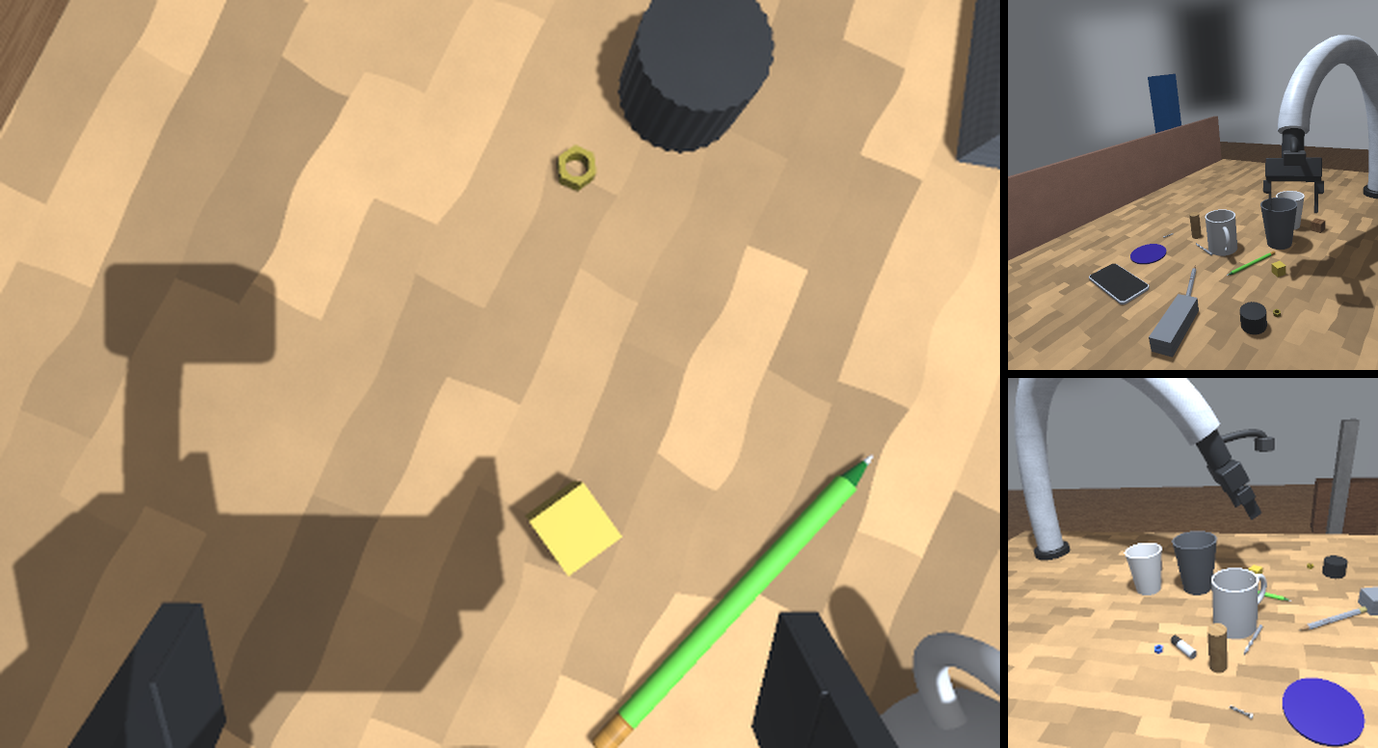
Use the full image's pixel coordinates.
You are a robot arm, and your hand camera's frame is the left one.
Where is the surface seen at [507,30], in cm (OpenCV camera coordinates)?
(0.3, -12.6, 26.5)

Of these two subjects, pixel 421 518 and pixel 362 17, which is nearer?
pixel 421 518

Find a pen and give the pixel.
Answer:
[726, 611]

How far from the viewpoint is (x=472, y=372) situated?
0.820ft

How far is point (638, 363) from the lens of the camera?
252 millimetres

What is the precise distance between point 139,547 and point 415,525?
0.096m

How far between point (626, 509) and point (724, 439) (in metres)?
0.044

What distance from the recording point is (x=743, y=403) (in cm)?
25.1

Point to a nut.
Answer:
[580, 156]

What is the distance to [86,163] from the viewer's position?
0.836 ft

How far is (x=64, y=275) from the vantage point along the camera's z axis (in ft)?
0.820

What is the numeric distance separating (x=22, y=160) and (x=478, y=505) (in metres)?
0.203

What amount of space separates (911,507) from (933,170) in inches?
4.97

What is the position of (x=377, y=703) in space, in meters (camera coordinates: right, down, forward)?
(-0.043, 0.116, 0.236)

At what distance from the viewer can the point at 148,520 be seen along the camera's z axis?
0.241 metres

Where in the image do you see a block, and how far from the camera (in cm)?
[573, 527], 22.3 cm

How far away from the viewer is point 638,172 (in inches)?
10.24

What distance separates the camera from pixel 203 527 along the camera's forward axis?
24.1cm

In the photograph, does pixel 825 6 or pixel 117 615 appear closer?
pixel 117 615

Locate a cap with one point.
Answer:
(695, 64)

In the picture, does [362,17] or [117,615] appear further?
[362,17]
